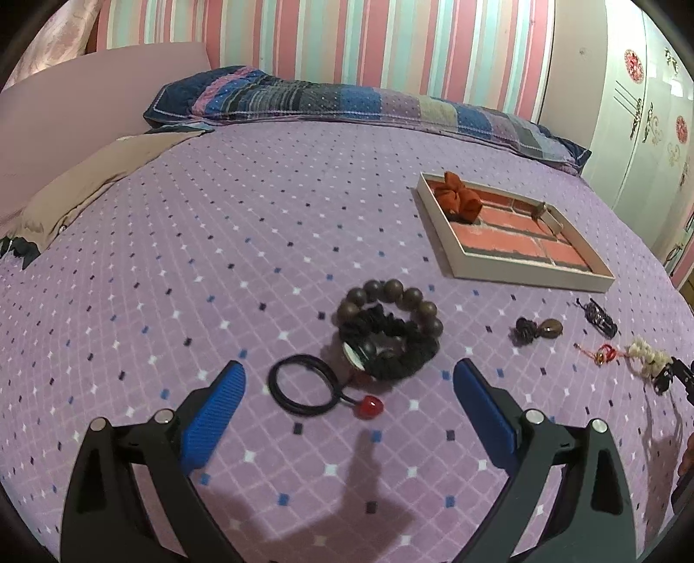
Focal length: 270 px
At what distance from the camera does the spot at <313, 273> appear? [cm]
The spot at <313, 273> sits about 27.3 cm away.
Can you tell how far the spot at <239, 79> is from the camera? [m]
That's 1.034 m.
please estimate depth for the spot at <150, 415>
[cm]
I'd estimate 14.1 cm.
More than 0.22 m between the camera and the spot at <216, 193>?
yep
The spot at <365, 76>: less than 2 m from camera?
yep
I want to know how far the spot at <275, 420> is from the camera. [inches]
Somewhere near 6.3 in.
